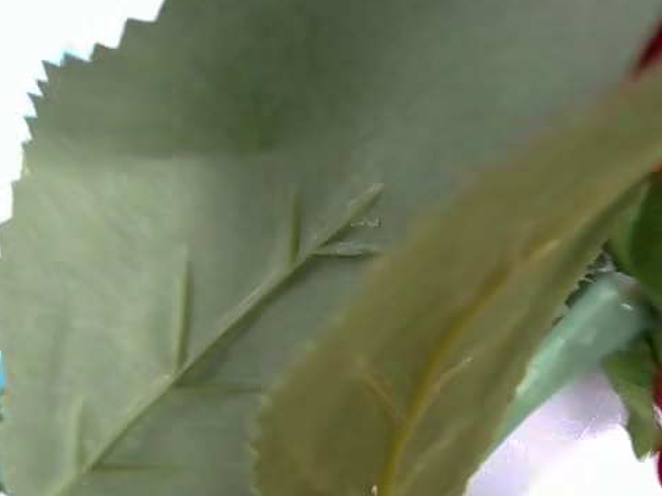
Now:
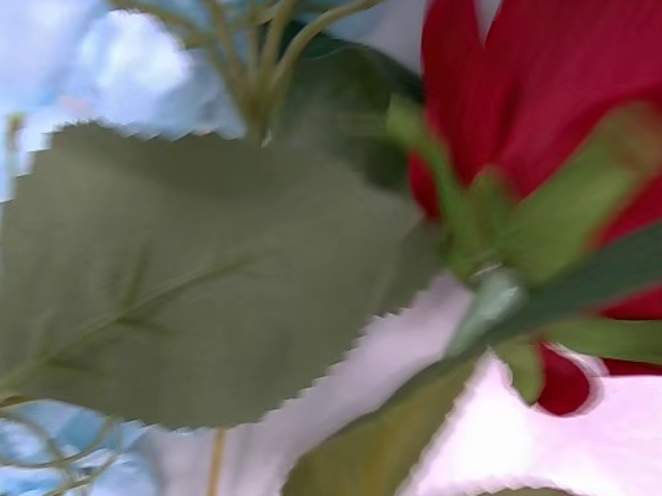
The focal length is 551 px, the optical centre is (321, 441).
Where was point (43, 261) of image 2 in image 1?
[78, 327]
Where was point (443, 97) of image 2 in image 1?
out of view
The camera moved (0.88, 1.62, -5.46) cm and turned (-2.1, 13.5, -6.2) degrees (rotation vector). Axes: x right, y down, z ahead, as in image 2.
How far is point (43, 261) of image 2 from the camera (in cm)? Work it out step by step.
Same point in image 1: (78, 327)
Lens distortion: small
Without the rotation = (78, 327) rotated by (2.1, -13.5, 6.2) degrees = (-84, 250)
Shift in x = -84 - 43 = -127 px
Pixels from centre = -84 - 321 = -405 px
Depth = (focal length · move right - pixels from centre · move ahead) / shift = (551 · 0.88 - (-405) · (-5.46)) / (-127) = (484.88 - 2211.3) / (-127) = -1726.42 / (-127) = 13.6 cm
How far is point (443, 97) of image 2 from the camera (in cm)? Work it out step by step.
Same point in image 1: out of view, so can't triangulate
Depth ≈ 13.1 cm
